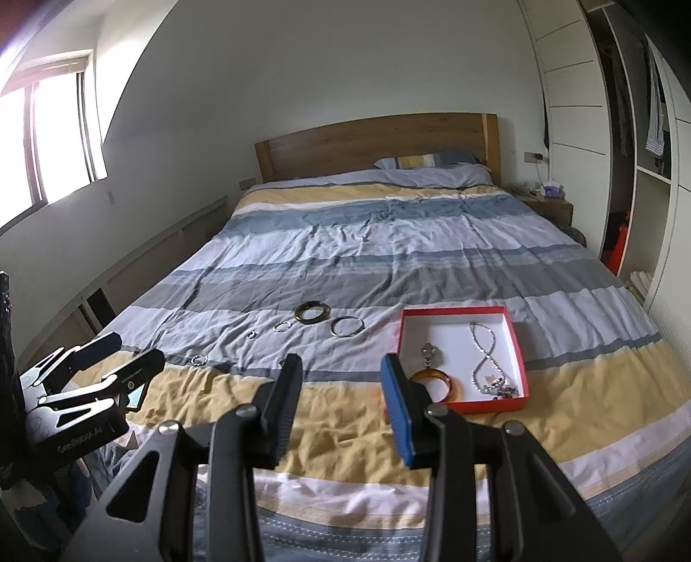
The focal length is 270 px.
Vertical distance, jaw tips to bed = 25 cm
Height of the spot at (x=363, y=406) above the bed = 0 cm
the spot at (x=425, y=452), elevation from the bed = 27 cm
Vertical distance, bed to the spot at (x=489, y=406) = 2 cm
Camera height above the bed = 35 cm
